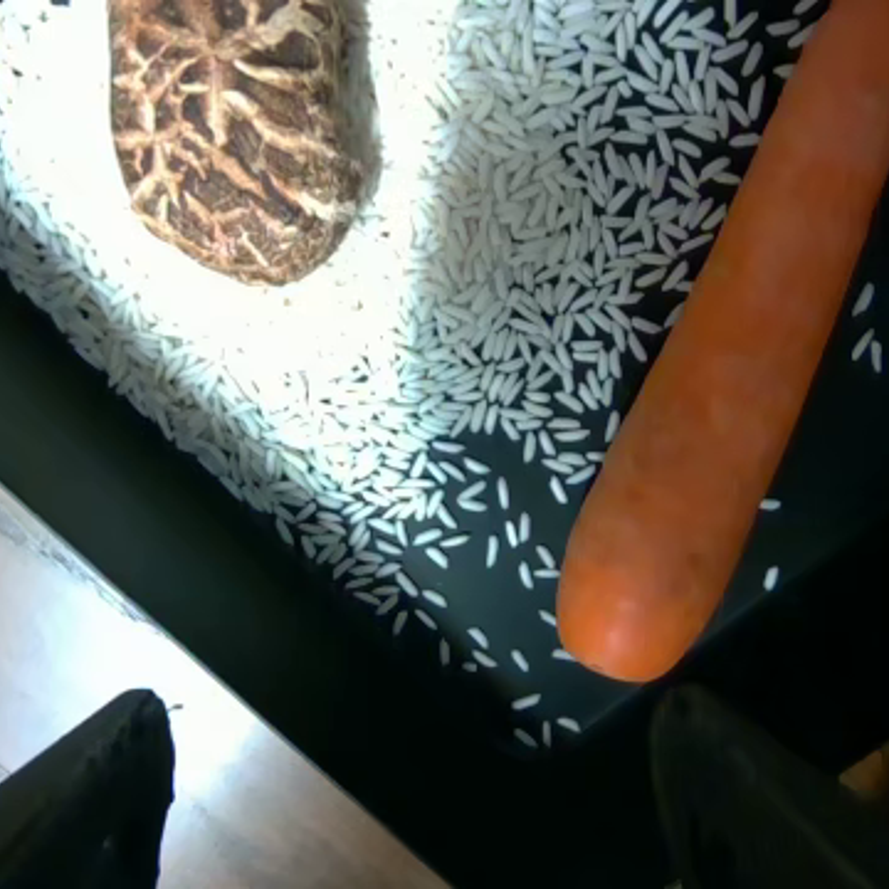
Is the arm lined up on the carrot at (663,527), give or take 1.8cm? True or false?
False

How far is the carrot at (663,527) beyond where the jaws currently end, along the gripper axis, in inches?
2in

